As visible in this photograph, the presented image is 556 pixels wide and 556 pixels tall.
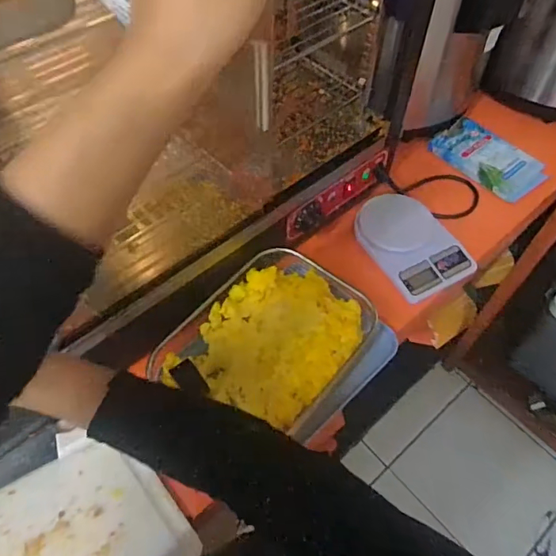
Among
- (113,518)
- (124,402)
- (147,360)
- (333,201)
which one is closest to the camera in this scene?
(124,402)

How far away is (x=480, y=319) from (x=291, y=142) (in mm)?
873

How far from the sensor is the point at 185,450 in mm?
446

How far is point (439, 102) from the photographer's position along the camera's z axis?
3.027ft

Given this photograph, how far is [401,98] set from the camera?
0.74 metres

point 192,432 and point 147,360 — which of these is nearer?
point 192,432

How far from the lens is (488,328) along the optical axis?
1.37 meters

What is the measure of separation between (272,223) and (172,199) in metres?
0.15

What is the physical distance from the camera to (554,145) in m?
1.03

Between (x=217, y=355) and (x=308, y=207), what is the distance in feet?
0.87

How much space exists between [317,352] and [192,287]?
0.627 feet

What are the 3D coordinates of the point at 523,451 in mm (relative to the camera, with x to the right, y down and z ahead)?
(725, 510, 1415)

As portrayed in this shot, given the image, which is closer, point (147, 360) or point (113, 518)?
point (113, 518)

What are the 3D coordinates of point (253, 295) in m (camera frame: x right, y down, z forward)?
(-0.035, 0.026, 0.701)

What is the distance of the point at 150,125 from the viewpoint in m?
0.21

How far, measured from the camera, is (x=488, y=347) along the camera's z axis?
1.39 metres

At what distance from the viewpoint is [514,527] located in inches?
57.17

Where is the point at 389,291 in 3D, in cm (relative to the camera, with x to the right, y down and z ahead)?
(17.5, 2.2, 75.5)

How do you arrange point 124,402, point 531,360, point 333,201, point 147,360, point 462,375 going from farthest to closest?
1. point 462,375
2. point 531,360
3. point 333,201
4. point 147,360
5. point 124,402

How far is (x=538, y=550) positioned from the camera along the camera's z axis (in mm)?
1204

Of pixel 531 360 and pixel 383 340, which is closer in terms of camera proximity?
pixel 383 340

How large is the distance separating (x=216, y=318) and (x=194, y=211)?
0.515 feet

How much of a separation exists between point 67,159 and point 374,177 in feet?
2.26
